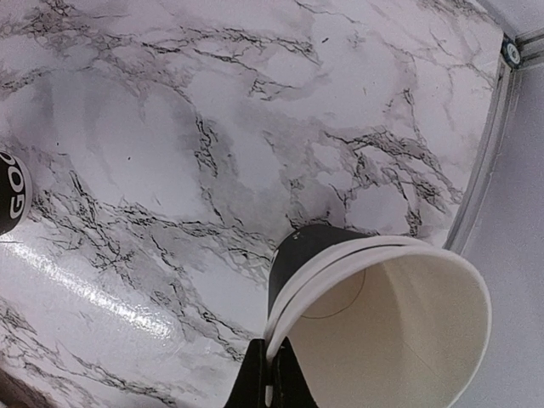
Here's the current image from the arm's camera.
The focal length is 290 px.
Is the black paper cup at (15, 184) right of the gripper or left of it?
left
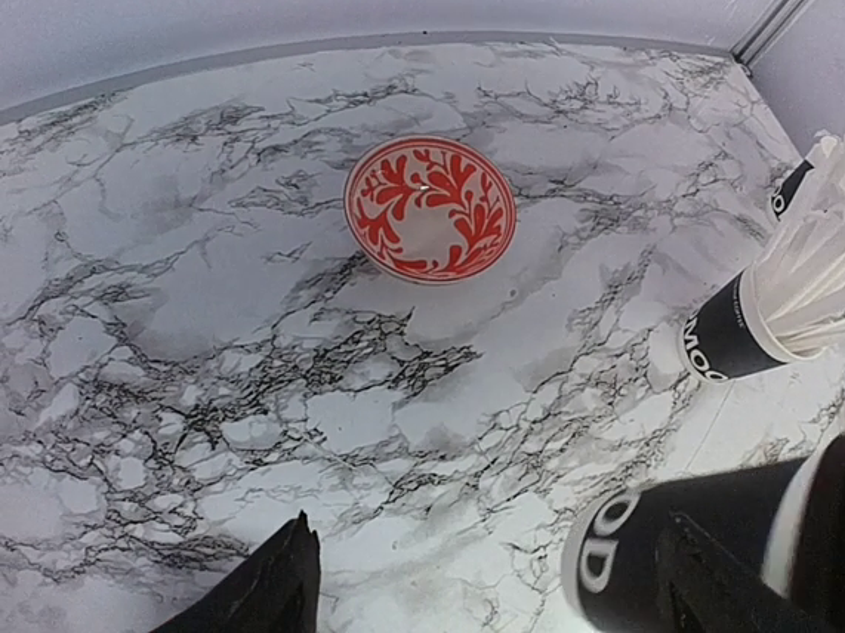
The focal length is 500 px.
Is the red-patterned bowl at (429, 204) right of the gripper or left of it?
left
